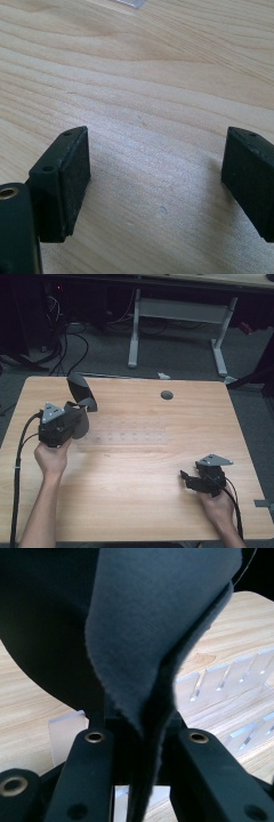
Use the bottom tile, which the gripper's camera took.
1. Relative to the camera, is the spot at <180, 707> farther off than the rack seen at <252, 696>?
no
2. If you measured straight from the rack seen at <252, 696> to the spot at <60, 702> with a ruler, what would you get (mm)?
239
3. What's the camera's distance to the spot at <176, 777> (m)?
0.08
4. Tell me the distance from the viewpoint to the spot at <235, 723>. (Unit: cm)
29
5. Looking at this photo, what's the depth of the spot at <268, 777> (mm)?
245
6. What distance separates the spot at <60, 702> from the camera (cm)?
26
